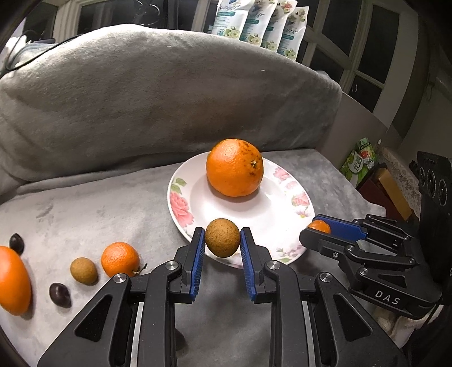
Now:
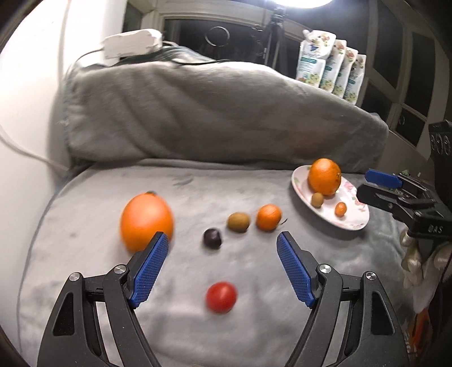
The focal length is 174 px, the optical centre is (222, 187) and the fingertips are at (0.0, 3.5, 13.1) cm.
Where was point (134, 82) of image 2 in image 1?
out of view
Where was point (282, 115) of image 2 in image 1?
[144, 85]
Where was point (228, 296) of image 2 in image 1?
out of view
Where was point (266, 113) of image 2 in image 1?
[117, 90]
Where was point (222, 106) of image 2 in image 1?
[57, 102]
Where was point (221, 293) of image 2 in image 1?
out of view
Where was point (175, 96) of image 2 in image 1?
[14, 111]
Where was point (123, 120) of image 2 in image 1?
out of view
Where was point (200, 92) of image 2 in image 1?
[31, 94]
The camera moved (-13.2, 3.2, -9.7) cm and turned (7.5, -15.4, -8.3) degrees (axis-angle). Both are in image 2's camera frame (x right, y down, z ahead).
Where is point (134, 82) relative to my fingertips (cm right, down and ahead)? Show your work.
Match in image 1: out of view, so can't triangulate
Depth by eye ~ 21.7 cm
Right of the camera ~ -14.3 cm
Down from the camera ~ -17.1 cm
Offset = (right, down, depth) - fingertips = (-14.3, -17.1, 21.7) - (0.0, 3.5, 13.1) = (-14.3, -20.6, 8.6) cm
Would closing now pinch that exact spot? no
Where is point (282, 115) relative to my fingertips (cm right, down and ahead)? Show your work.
Match in image 1: (144, 85)
Lens distortion: too large to triangulate
Depth by eye ~ 27.8 cm
Right of the camera ~ 10.6 cm
Down from the camera ~ -12.9 cm
Offset = (right, down, depth) - fingertips = (10.6, -12.9, 27.8) - (0.0, 3.5, 13.1) = (10.6, -16.4, 14.7) cm
Would closing now pinch that exact spot? no
